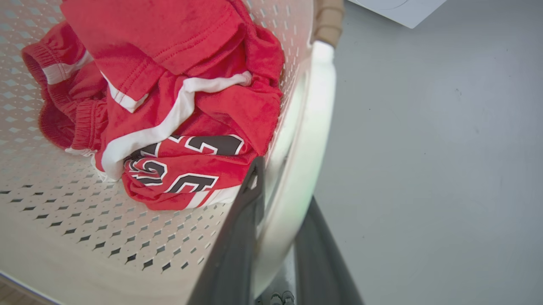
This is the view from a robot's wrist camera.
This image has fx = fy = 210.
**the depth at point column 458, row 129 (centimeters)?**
45.5 cm

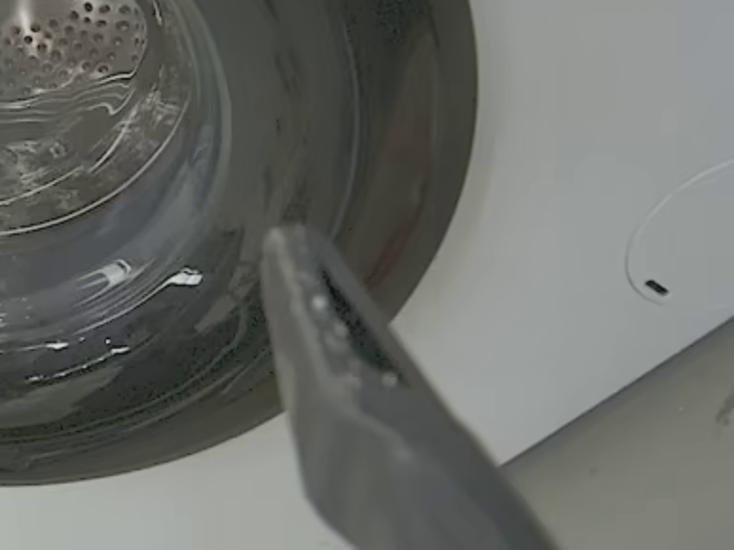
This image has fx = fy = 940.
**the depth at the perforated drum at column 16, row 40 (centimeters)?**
44.9 cm

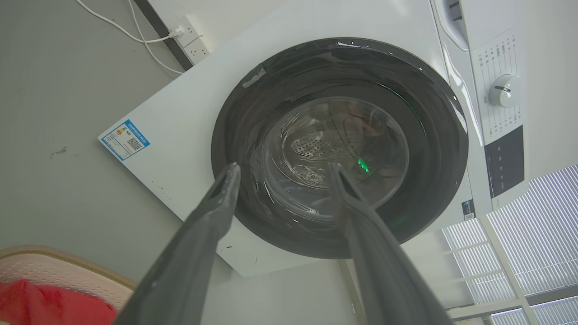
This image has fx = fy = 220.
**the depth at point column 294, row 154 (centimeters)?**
53.0 cm

